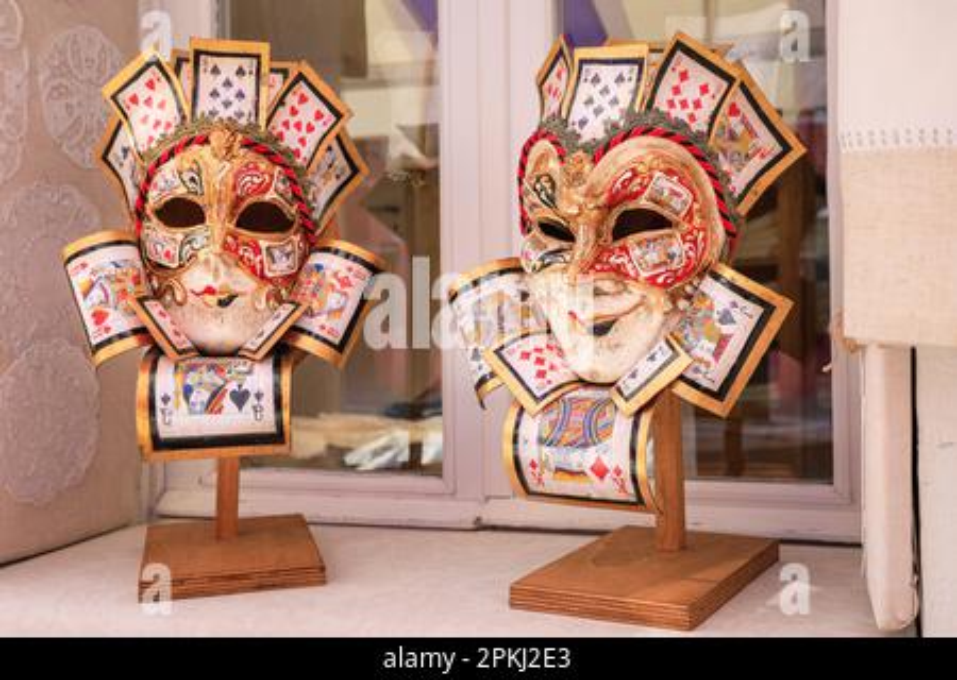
the decorated mask with playing cards at x=626, y=260 span	0.44 m.
the mask eye hole at x=264, y=219 long side	0.06 m.
the white face mask at x=615, y=247 physical width	0.17 m.
